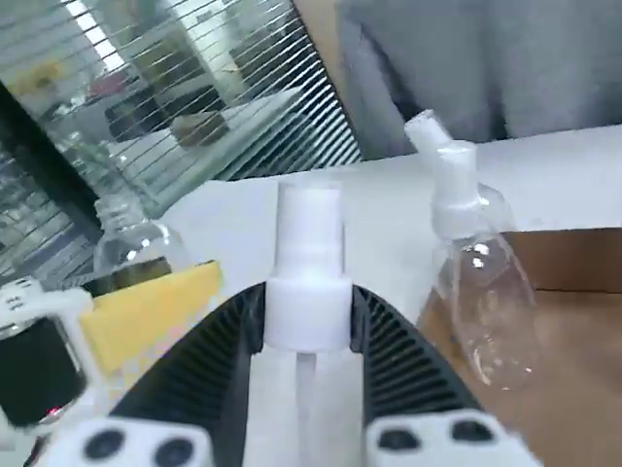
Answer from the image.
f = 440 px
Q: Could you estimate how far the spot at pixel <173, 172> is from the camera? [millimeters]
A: Roughly 844 mm.
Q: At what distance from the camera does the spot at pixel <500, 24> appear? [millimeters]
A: Roughly 425 mm.
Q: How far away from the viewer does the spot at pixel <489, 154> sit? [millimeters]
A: Roughly 508 mm.
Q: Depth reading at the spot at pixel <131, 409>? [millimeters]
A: Roughly 84 mm.
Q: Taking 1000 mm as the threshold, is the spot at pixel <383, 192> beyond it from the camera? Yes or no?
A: No.
